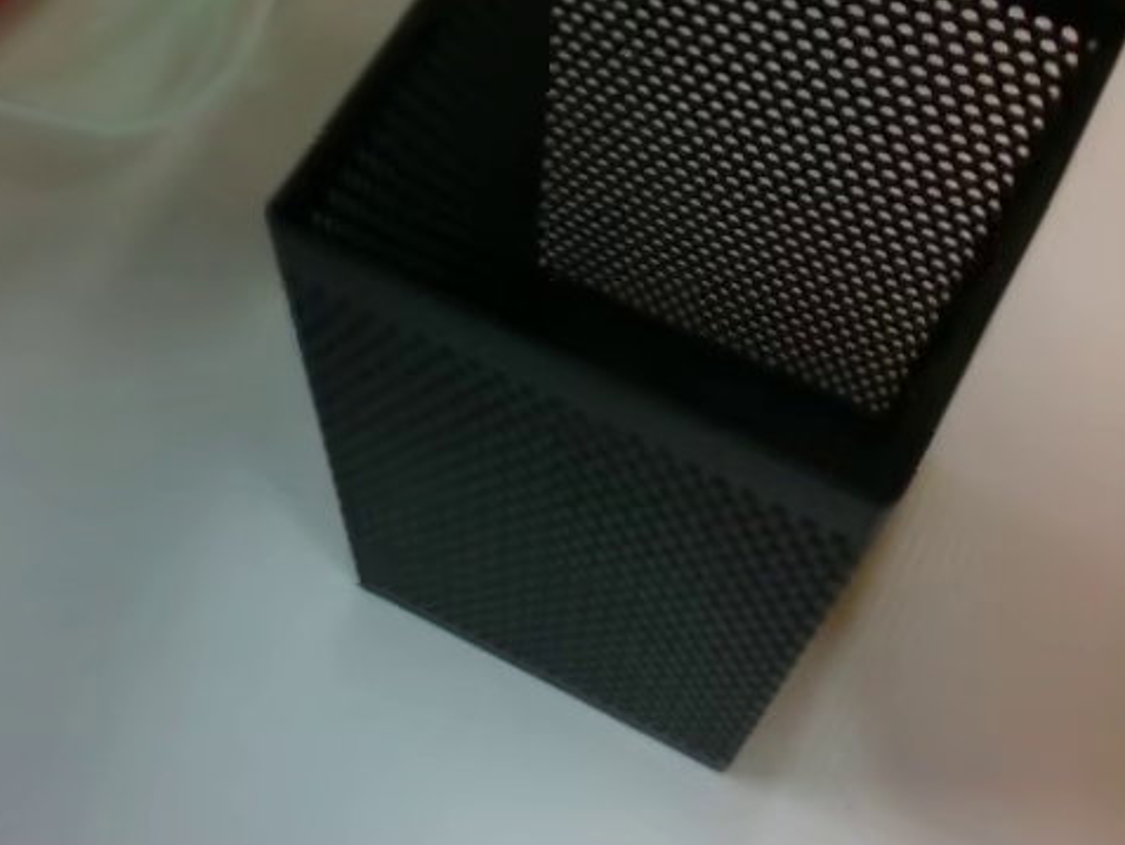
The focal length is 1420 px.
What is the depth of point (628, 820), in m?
0.233
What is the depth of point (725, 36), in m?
0.191
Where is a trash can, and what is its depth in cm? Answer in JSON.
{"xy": [647, 256], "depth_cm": 24.0}
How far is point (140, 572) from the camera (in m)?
0.253
